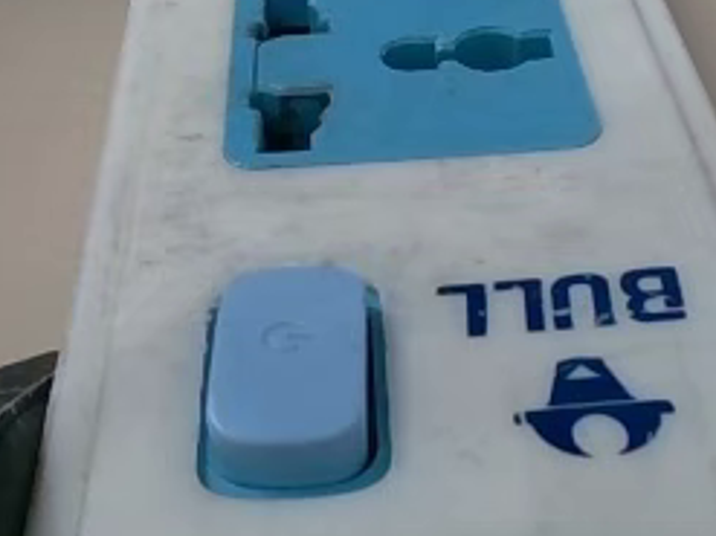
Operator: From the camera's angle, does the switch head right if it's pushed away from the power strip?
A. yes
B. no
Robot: B
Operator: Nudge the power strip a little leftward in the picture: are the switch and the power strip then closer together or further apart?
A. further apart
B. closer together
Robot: B
